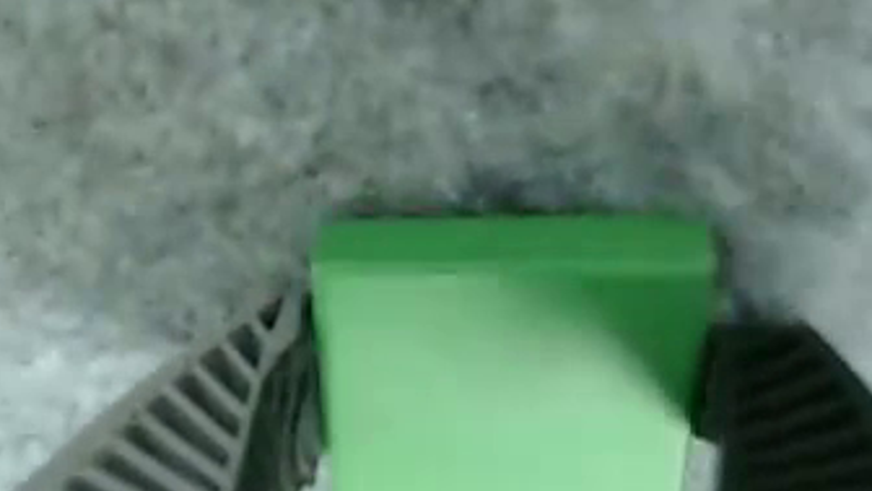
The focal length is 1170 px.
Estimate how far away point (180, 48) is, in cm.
10.2
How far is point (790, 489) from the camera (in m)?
0.093
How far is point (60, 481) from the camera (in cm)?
9.3
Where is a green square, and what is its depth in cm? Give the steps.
Pixel: (512, 357)
Opposite edges: (322, 382), (693, 372)
Size in the image = √((693 - 322)² + (382 - 372)²) = 371 px
Physical size ≈ 3.6 cm
Distance = focal length × physical size / size in the image = 1170 × 3.6 / 371 = 11.4 cm
